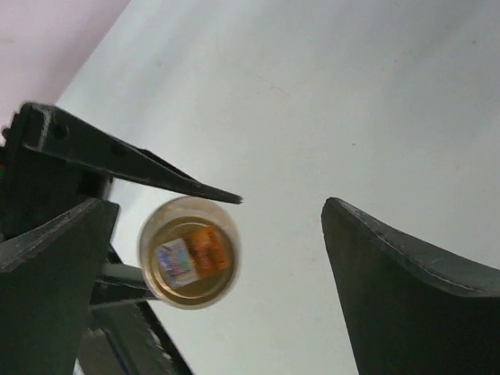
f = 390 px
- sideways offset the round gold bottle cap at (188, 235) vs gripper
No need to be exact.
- left by 10 mm
